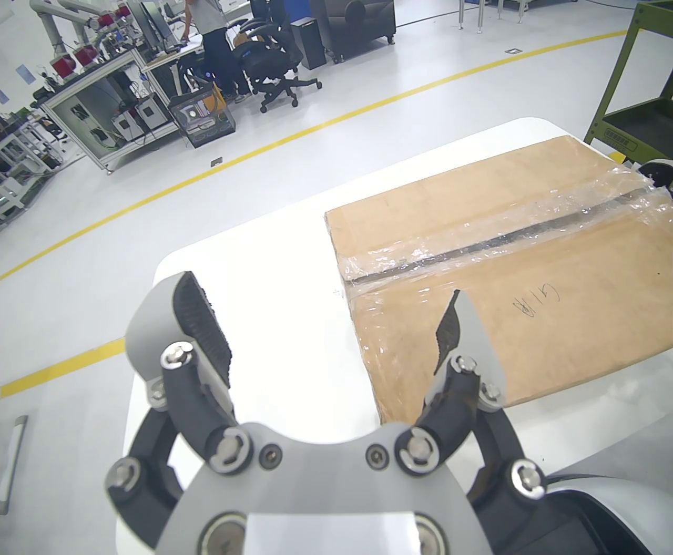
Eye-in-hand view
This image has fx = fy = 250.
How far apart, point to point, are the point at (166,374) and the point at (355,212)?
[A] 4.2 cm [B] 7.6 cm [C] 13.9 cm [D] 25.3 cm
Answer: D
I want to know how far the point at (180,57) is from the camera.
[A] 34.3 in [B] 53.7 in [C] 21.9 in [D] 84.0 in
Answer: D
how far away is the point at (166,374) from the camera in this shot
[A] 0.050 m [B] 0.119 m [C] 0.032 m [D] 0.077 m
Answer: D
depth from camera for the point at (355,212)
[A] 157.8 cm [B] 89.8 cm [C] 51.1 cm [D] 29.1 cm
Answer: D
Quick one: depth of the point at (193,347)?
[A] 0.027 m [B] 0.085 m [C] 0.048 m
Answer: B
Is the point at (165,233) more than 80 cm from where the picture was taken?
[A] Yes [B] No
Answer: A
